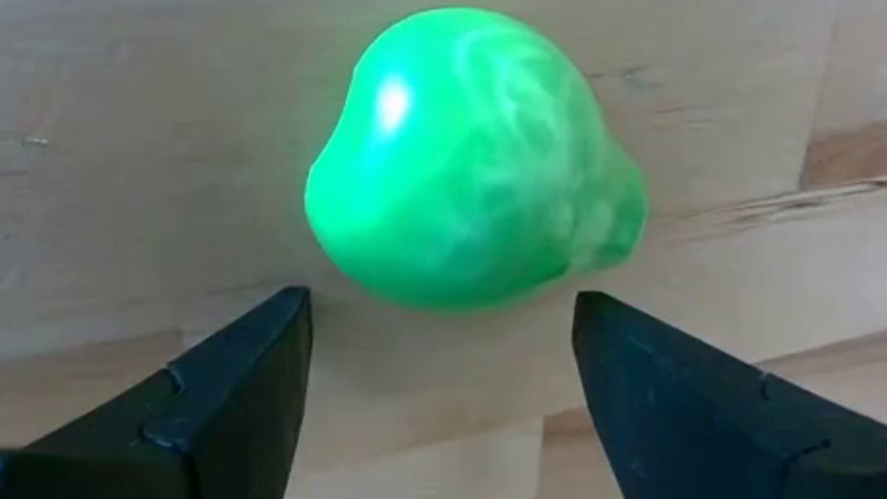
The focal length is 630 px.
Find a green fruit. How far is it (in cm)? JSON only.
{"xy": [470, 158], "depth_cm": 7.9}
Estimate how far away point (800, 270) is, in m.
0.14
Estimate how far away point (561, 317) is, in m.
0.12
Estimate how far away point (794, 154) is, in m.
0.12
